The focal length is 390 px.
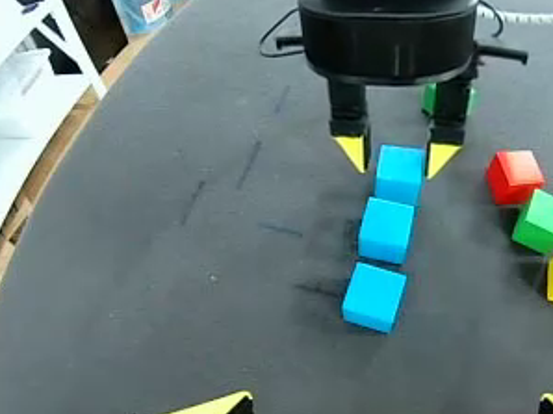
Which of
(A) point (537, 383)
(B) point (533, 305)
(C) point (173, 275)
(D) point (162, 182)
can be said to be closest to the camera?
(A) point (537, 383)

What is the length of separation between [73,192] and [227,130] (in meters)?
0.16

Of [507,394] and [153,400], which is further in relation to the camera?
[153,400]

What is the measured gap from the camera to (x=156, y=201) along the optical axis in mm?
314

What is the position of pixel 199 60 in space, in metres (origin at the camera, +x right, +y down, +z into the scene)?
(-0.092, -0.159, 0.405)

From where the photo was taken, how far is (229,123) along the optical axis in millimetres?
343

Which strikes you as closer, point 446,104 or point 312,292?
point 446,104

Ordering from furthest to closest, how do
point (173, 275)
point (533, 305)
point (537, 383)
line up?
point (173, 275) > point (533, 305) > point (537, 383)

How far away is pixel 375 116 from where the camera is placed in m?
0.32

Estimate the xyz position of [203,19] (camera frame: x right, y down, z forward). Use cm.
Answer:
(-10.7, -23.5, 45.5)

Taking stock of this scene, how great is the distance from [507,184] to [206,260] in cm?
21.9

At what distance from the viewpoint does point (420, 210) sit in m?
0.27

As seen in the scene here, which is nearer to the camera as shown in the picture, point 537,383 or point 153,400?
point 537,383

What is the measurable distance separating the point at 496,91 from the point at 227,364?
0.33m

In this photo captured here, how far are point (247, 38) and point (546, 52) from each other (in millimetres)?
337

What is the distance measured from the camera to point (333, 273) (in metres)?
0.26

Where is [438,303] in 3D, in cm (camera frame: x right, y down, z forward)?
(10.3, 6.2, 23.0)

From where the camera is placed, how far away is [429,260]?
246 millimetres

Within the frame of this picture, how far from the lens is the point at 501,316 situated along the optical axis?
0.21 metres

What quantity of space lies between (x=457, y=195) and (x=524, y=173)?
0.05m

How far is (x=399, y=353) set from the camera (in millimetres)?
219

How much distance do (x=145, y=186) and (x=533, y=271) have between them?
0.31 metres

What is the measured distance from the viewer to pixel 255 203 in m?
0.29
